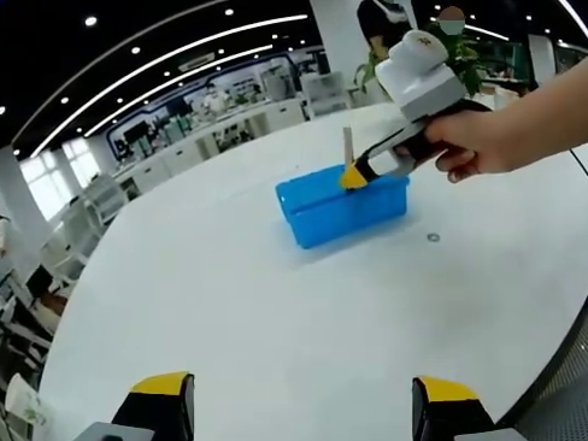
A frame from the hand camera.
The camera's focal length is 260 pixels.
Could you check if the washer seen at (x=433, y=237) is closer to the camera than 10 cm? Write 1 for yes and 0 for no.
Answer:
0
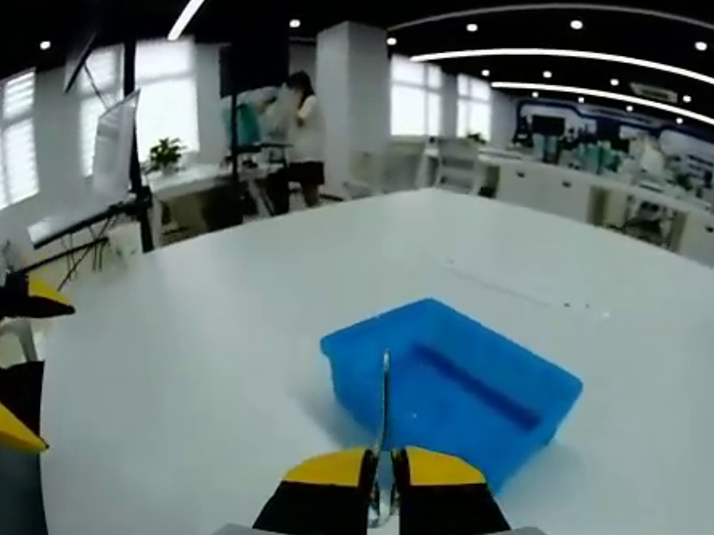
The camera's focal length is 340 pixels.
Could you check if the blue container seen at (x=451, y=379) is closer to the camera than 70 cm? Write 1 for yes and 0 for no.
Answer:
1
